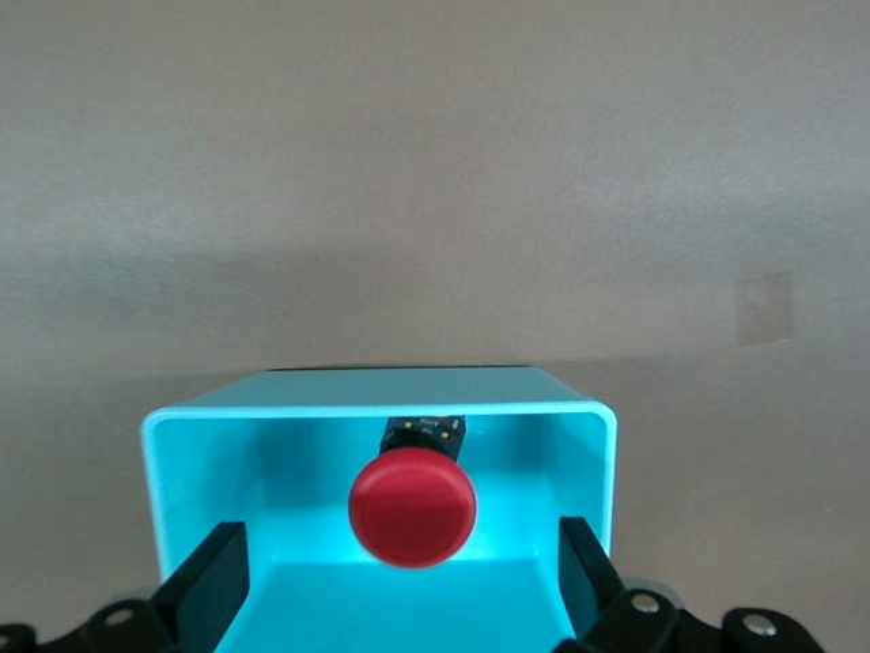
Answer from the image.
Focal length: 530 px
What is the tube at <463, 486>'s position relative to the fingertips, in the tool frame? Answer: Tube not found.
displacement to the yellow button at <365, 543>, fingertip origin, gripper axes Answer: Not in the image.
